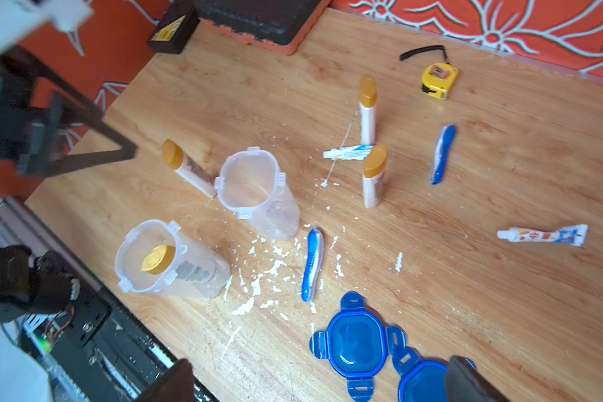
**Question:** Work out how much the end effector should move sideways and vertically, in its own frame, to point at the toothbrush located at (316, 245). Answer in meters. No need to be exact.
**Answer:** 0.01 left, 0.12 down

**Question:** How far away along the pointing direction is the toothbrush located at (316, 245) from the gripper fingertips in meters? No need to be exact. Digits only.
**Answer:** 0.29

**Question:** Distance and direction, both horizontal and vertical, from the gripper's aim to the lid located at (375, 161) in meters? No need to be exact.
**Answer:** 0.07 right, 0.01 up

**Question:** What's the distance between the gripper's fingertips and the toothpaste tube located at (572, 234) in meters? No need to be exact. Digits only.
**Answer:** 0.42

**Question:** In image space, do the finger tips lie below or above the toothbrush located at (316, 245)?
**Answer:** below

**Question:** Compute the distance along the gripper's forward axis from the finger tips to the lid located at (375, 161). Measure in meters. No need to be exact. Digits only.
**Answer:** 0.25

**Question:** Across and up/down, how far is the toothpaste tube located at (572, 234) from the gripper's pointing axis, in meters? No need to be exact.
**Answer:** 0.34 right, 0.08 down

